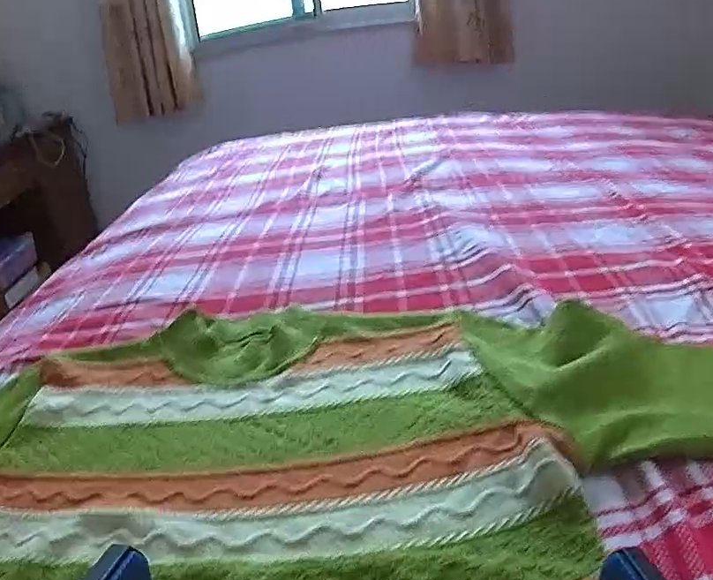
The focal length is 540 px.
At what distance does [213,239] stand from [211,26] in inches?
73.28

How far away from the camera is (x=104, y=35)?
76.30 inches

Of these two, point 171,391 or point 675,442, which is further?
point 171,391

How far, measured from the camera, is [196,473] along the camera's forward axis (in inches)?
12.19

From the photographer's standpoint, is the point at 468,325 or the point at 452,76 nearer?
the point at 468,325

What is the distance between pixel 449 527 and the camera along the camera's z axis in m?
0.248

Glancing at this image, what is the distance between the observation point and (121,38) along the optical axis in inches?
76.65

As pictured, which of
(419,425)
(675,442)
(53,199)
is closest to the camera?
(675,442)

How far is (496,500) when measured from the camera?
257mm

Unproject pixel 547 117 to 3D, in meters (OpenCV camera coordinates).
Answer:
(0.480, -0.460, 1.295)

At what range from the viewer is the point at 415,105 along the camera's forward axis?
2.182 metres

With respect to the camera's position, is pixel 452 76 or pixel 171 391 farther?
pixel 452 76

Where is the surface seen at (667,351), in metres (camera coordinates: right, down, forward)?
(0.234, 0.038, 0.360)

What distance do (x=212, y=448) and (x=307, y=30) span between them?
210.2cm

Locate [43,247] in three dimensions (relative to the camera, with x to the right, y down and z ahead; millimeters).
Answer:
(-1321, -235, 2040)

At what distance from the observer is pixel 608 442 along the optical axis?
27.0 cm

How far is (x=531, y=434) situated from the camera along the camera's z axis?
0.907ft

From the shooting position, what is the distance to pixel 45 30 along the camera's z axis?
6.509 feet

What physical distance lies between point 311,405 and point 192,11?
225.5cm

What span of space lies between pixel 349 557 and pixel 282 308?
0.957ft

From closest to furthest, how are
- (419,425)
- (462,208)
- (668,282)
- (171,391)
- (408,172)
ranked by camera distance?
(419,425) < (171,391) < (668,282) < (462,208) < (408,172)

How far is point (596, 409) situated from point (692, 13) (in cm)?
244.3

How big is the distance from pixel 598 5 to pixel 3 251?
2.532 metres
